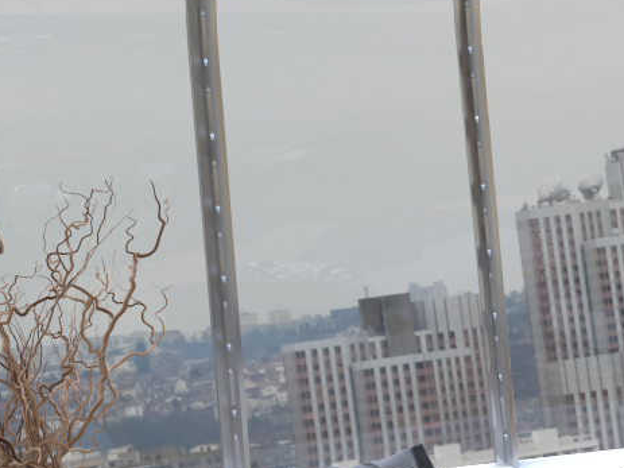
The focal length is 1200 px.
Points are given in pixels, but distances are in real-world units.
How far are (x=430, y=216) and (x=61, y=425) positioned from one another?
1.96 metres

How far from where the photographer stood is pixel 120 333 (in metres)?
5.17

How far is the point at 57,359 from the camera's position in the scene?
512 cm

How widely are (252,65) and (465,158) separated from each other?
1.04 m

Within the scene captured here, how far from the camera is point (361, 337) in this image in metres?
5.41

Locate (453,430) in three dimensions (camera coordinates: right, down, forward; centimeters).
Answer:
(67, 93, 558)

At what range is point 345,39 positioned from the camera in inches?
205

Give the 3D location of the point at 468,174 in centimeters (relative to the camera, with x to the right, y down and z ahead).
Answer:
(71, -27, 542)

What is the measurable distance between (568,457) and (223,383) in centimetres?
164

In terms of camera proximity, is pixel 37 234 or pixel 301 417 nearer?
pixel 37 234

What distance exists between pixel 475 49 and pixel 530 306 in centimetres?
122

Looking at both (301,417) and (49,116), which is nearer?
(49,116)

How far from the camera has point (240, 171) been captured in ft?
17.0

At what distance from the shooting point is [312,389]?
5.39m

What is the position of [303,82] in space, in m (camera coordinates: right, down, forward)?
(-0.03, -0.64, 5.19)

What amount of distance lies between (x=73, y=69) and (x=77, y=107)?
15 centimetres

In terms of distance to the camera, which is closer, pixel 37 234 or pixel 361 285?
pixel 37 234

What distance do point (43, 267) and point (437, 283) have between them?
1723 mm

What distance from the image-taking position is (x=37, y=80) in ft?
16.2

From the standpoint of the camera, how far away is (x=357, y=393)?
5.45 meters

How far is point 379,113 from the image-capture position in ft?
17.3
